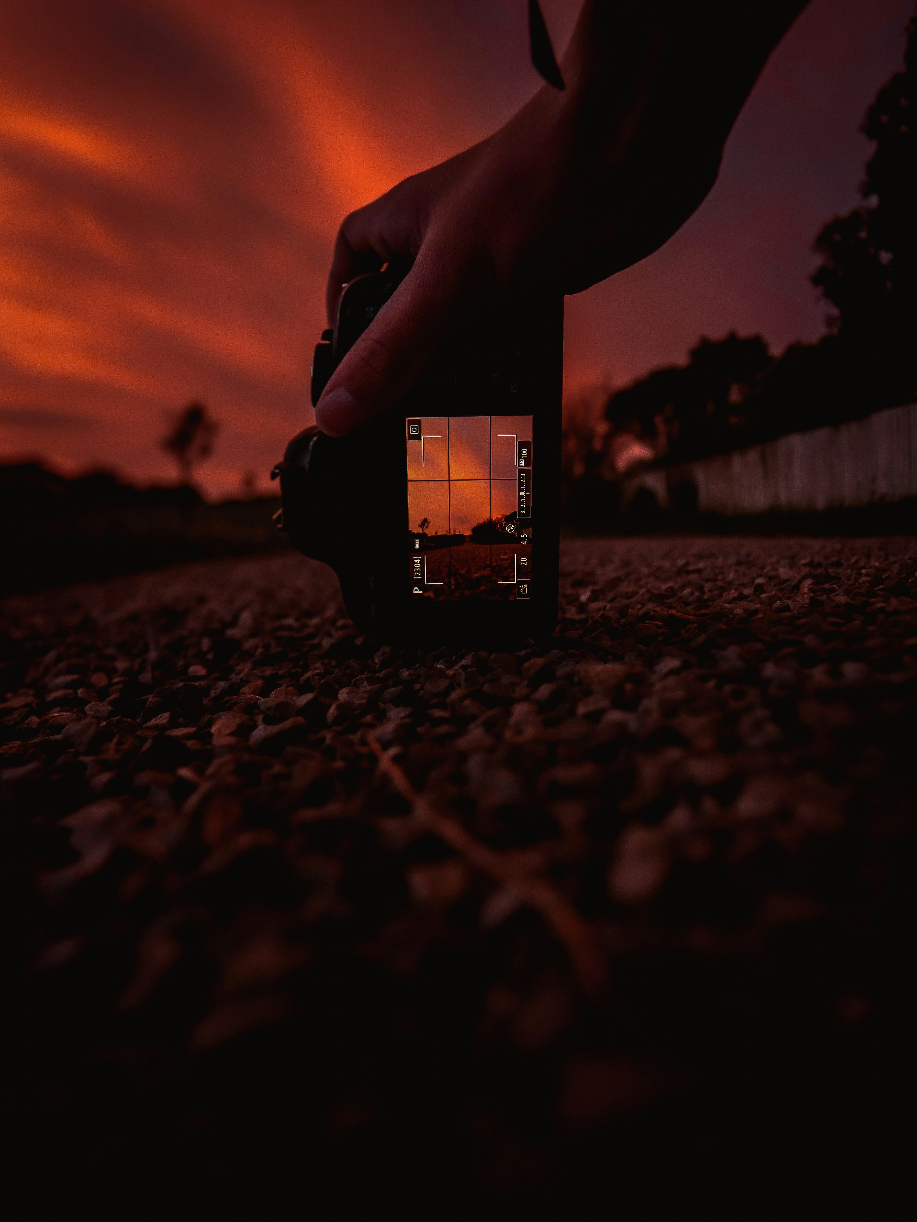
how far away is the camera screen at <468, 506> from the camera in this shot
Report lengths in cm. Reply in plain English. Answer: From where the picture was taken, the camera screen at <468, 506> is about 22.4 centimetres away.
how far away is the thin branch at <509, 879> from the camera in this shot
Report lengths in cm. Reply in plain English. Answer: From where the picture was taken, the thin branch at <509, 879> is about 11.6 centimetres away.
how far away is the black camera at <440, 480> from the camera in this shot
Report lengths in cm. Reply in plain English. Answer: From where the picture was taken, the black camera at <440, 480> is about 22.5 centimetres away.
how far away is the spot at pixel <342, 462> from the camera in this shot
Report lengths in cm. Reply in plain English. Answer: From where the picture was taken, the spot at pixel <342, 462> is about 22.3 centimetres away.
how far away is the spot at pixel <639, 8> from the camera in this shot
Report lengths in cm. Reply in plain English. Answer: From where the picture was taken, the spot at pixel <639, 8> is about 16.5 centimetres away.
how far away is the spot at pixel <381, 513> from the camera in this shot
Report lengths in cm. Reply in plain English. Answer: From where the picture was taken, the spot at pixel <381, 513> is about 22.6 centimetres away.
